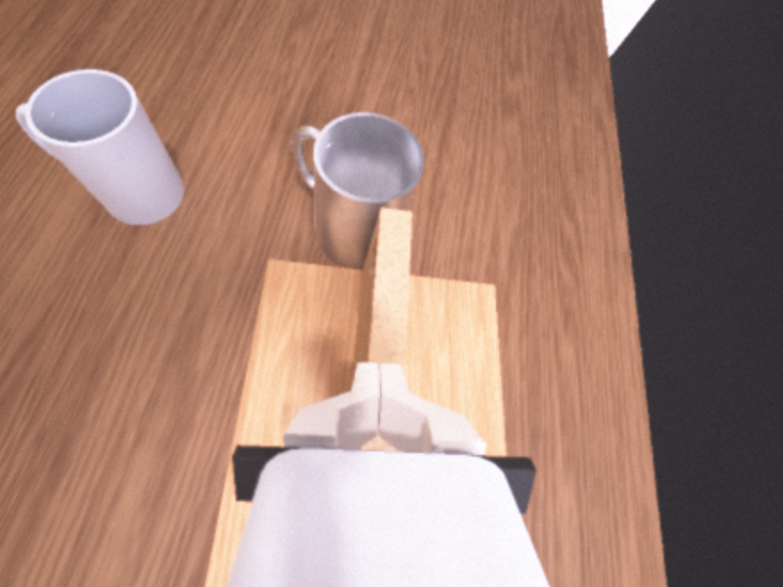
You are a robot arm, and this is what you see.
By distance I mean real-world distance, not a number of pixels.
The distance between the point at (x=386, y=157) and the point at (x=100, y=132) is 248 millimetres.
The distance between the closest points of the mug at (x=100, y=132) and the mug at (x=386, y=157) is 108 millimetres.
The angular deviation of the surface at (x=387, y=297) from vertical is 90°.
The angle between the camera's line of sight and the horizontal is 68°.
